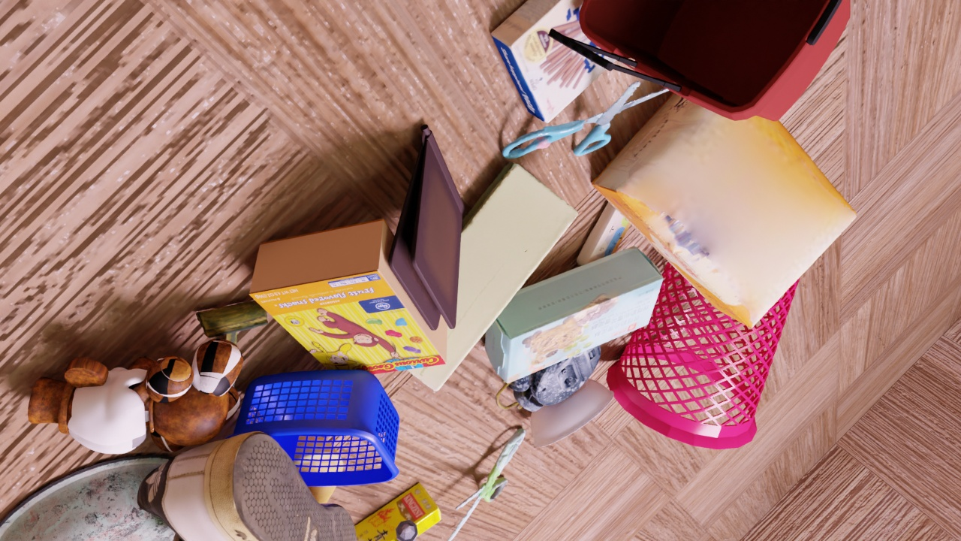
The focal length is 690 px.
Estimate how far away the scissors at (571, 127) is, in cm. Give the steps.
Edge pixels: (516, 158), (664, 88)
True span across the line of sight ≈ 12.8 cm
Span in the image = √((664 − 516)² + (158 − 88)²) = 164 px
Distance from the camera = focal length × true span ÷ span in the image = 690 × 12.8 ÷ 164 = 53.9 cm
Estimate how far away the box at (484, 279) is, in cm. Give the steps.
Edge pixels: (552, 191), (409, 373)
True span across the line of sight ≈ 18.9 cm
Span in the image = √((552 − 409)² + (373 − 191)²) = 231 px
Distance from the camera = focal length × true span ÷ span in the image = 690 × 18.9 ÷ 231 = 56.5 cm
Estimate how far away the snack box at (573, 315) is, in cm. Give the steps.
Edge pixels: (485, 349), (662, 275)
True span across the line of sight ≈ 18.7 cm
Span in the image = √((662 − 485)² + (349 − 275)²) = 192 px
Distance from the camera = focal length × true span ÷ span in the image = 690 × 18.7 ÷ 192 = 67.2 cm
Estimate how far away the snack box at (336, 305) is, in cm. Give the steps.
Edge pixels: (259, 246), (444, 362)
True span across the line of sight ≈ 15.3 cm
Span in the image = √((444 − 259)² + (362 − 246)²) = 218 px
Distance from the camera = focal length × true span ÷ span in the image = 690 × 15.3 ÷ 218 = 48.4 cm
